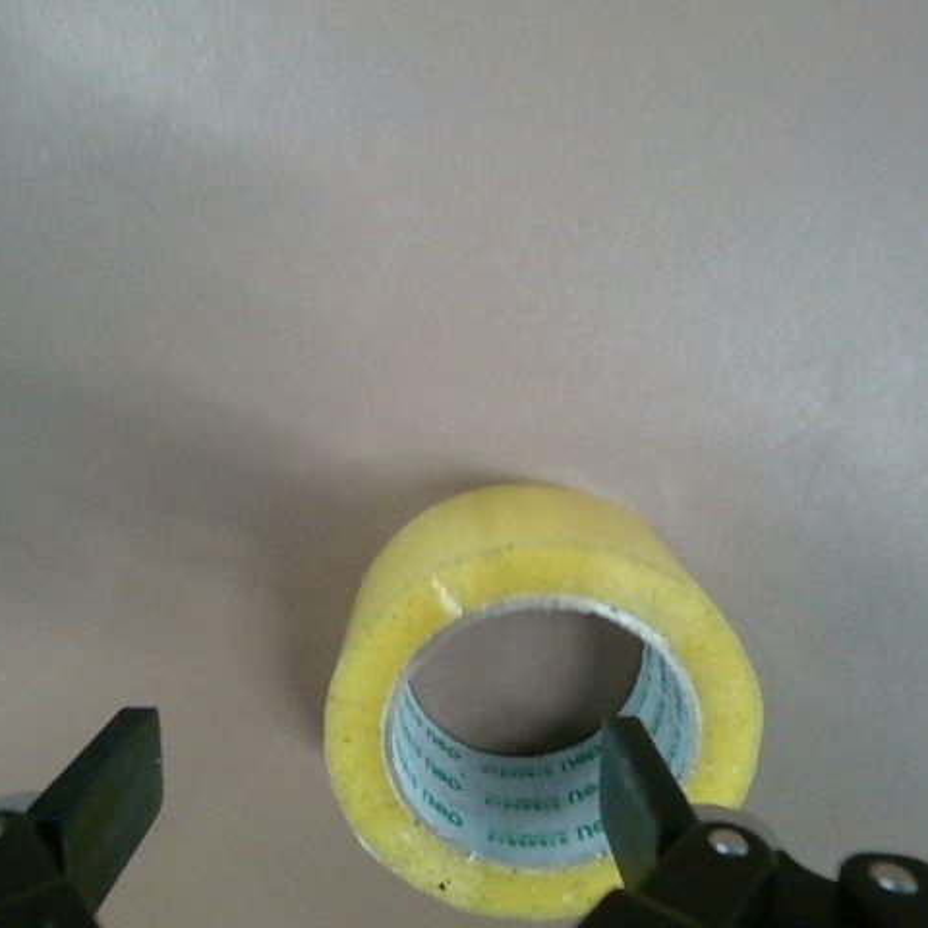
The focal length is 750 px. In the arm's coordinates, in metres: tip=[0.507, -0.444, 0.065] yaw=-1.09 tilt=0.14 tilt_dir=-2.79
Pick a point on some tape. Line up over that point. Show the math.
Tape: pixel (497, 836)
Going straight down, the gripper lands at: (390, 697)
Error right in the image ≈ 0.027 m
Error up in the image ≈ -0.051 m
Image right, in the arm's axes = (cos(yaw), sin(yaw)) = (cos(-1.09), sin(-1.09)) = (0.462, -0.887)
Image up, in the arm's axes = (-sin(yaw), cos(yaw)) = (0.887, 0.462)
Move = error right × image right + error up × image up = 0.027 × (0.462, -0.887) + (-0.051) × (0.887, 0.462) = (-0.033, -0.048) m
Target = tip + move = (0.507, -0.444) + (-0.033, -0.048) = (0.474, -0.492) m
Distance to move = √((-0.033)² + (-0.048)²) = 0.058 m
Lined up already (within 0.02 m)? 0.058 ≥ 0.02, so no
